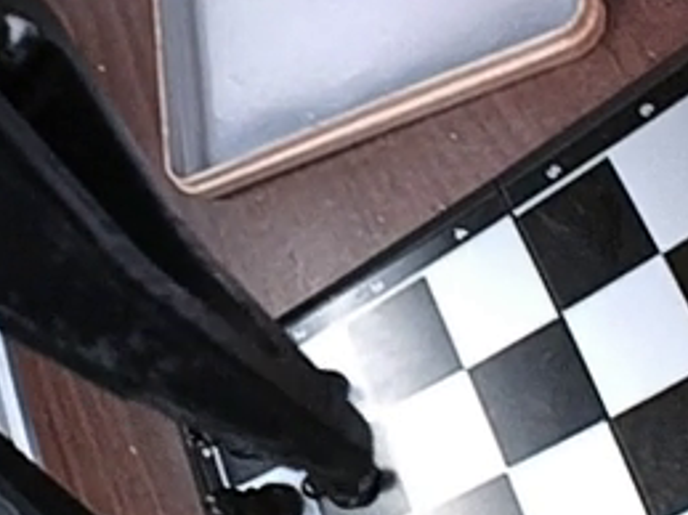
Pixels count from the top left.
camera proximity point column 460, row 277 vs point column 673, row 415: Point column 673, row 415.
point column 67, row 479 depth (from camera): 363 millimeters.
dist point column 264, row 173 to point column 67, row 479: 158 millimeters.
